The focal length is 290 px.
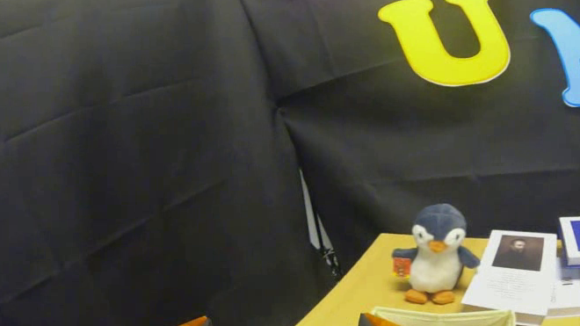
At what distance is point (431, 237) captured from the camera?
46.7 cm

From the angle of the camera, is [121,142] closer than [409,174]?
Yes

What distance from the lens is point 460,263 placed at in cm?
46.7

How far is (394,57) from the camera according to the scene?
773 millimetres

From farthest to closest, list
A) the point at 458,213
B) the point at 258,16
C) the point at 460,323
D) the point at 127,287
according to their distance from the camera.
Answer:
the point at 258,16
the point at 127,287
the point at 458,213
the point at 460,323

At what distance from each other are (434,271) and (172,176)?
2.312 ft

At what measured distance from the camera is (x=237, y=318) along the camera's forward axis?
83.3 centimetres

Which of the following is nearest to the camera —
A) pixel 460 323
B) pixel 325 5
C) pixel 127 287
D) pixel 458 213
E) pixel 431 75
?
pixel 460 323

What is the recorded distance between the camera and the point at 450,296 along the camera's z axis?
463mm

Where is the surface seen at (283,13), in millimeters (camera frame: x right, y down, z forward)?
(-21, -655, 956)

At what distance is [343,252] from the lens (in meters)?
1.159

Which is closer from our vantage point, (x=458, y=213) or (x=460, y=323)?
(x=460, y=323)

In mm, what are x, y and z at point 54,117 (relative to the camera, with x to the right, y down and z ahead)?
(-578, -165, 538)

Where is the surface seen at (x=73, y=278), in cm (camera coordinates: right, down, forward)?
(-54.8, 30.1, 51.6)

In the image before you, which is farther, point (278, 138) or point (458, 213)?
point (278, 138)

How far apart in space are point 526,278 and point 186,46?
1112mm

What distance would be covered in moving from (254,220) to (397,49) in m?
0.773

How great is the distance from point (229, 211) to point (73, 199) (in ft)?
1.560

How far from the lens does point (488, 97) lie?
629 mm

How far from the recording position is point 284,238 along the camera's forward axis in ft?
3.320

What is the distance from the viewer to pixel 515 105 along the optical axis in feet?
1.898

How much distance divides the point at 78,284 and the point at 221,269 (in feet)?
1.474

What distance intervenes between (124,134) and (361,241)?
0.931 metres
